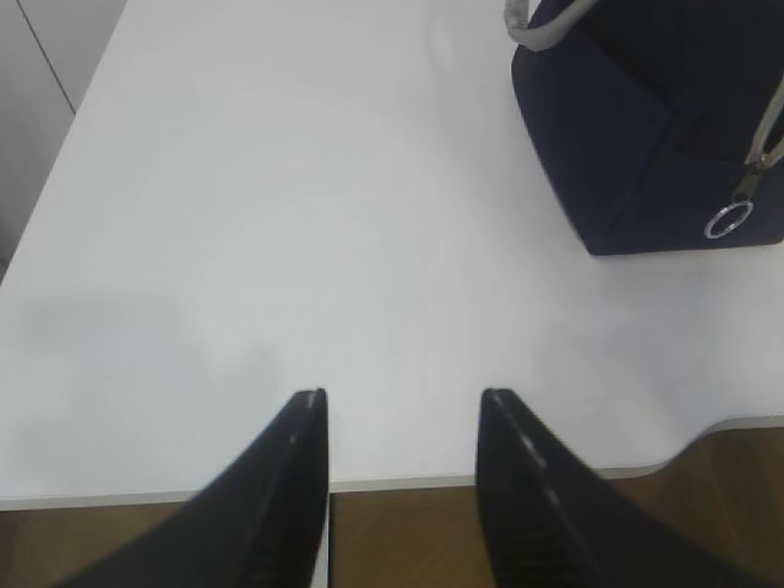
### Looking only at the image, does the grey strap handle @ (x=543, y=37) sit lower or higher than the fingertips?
Higher

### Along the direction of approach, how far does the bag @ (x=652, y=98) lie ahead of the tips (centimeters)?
23.5 centimeters

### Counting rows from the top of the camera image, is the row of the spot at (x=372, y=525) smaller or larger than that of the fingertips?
Larger

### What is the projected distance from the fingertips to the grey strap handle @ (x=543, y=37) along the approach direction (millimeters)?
306 millimeters

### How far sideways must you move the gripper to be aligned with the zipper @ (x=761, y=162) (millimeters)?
195 millimeters to the right

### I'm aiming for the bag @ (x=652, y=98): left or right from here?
Right

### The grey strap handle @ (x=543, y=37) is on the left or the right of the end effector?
Right

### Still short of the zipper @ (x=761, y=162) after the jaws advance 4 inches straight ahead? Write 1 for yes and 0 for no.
1

